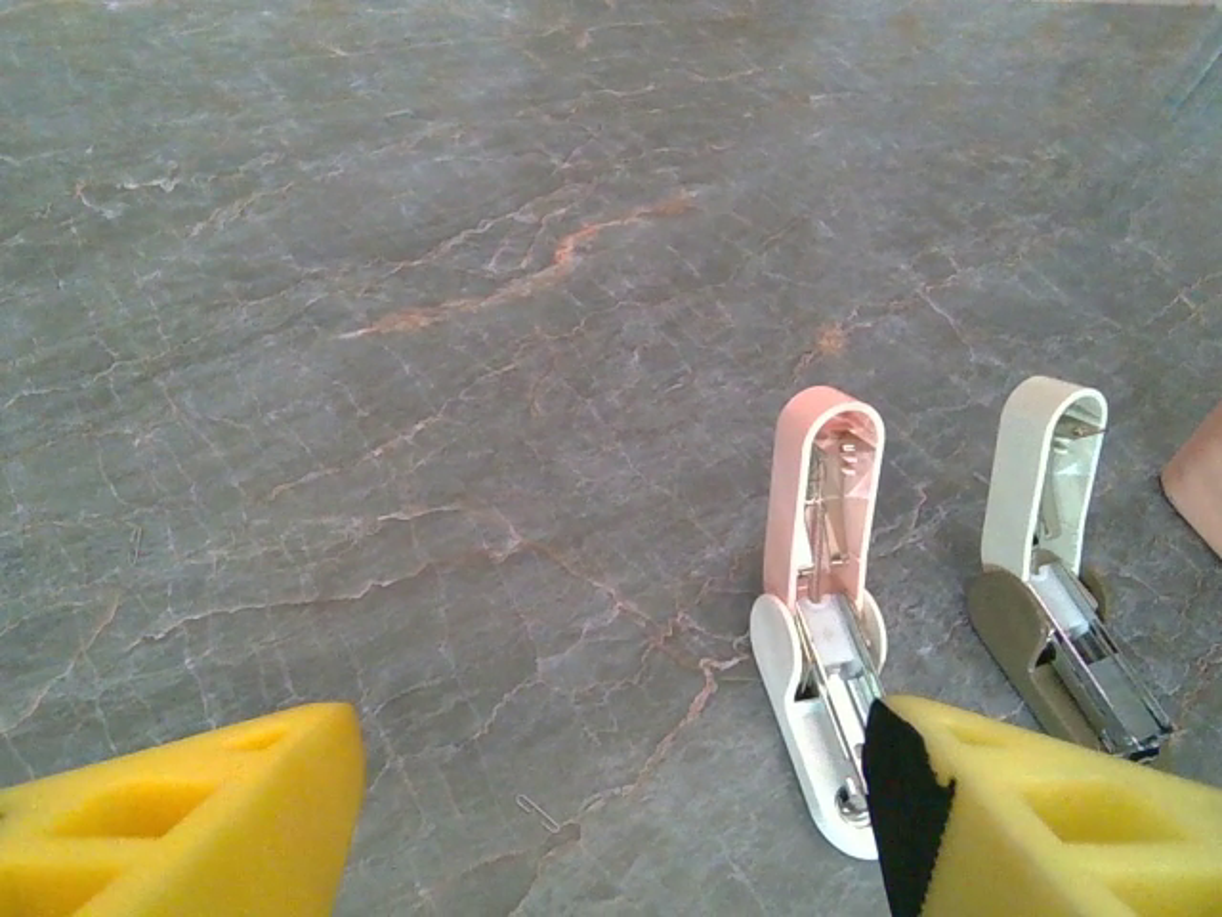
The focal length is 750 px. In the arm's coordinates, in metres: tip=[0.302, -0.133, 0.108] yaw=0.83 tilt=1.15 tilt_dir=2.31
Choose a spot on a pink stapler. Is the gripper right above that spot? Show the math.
Pink stapler: pixel (816, 621)
Spot straight below the gripper: (541, 889)
Offset right in the image ~ 0.067 m
Offset up in the image ~ 0.060 m
Image right, in the arm's axes = (cos(yaw), sin(yaw)) = (cos(0.83), sin(0.83)) = (0.675, 0.738)
Image up, in the arm's axes = (-sin(yaw), cos(yaw)) = (-0.738, 0.675)
Move = offset right * image right + offset up * image up = 0.067 * (0.675, 0.738) + 0.060 * (-0.738, 0.675) = (0.001, 0.090) m
New position = tip + move = (0.302, -0.133) + (0.001, 0.090) = (0.303, -0.043) m
Distance to move = sqrt(0.001**2 + 0.090**2) = 0.090 m
Lined up (within 0.02 m)? 0.090 >= 0.02, so no
